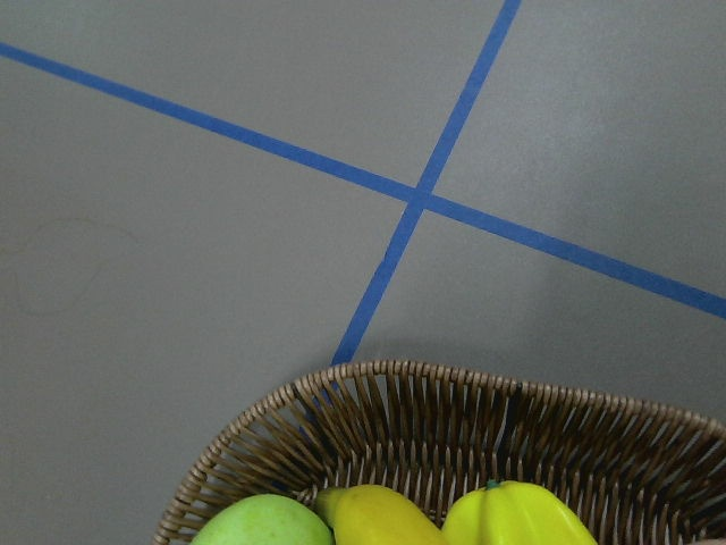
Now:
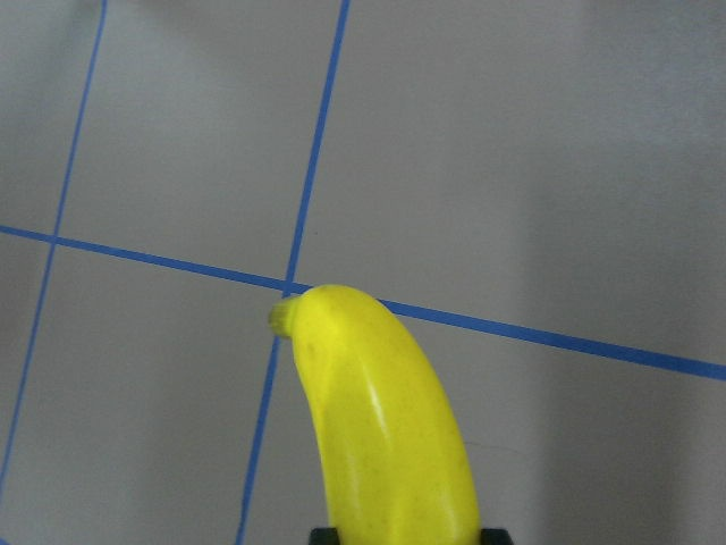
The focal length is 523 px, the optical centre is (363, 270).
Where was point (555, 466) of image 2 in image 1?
[168, 252]
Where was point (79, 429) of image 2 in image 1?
out of view
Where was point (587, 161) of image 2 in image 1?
out of view
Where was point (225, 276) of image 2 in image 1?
out of view
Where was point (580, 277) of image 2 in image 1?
[264, 65]
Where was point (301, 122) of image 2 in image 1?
out of view
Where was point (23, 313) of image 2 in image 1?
out of view
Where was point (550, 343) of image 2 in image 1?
[211, 125]
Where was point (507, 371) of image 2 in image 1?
[157, 148]
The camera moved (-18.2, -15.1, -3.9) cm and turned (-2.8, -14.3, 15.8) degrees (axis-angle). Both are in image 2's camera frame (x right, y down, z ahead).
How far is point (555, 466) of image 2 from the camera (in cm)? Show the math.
Match in image 1: (168, 252)
Lens distortion: small
Without the rotation = (168, 252) rotated by (2.8, 14.3, -15.8) degrees = (304, 262)
Parallax in x = 304 − 555 = -251 px
Pixels from centre = 304 − 363 = -59 px
Depth = (focal length × move right − pixels from centre × move ahead) / parallax = (523 × (-18.2) − (-59) × (-3.9)) / (-251) = (-9518.6 − 230.1) / (-251) = -9748.7 / (-251) = 38.8 cm
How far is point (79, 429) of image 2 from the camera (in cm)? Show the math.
Match in image 1: out of view, so can't triangulate
Depth by eye ≈ 63.1 cm
